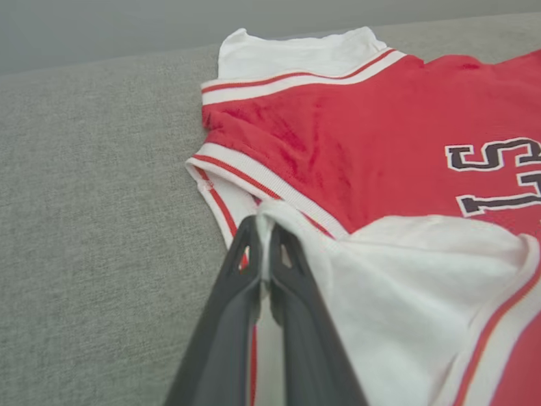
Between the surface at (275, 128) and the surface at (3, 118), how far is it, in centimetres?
18.8 cm
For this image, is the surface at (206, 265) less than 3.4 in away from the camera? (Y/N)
N
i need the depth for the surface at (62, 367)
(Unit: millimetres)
127 mm
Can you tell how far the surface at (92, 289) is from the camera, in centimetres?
14.6 cm
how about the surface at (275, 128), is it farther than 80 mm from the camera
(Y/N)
Y
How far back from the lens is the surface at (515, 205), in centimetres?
18.7 cm
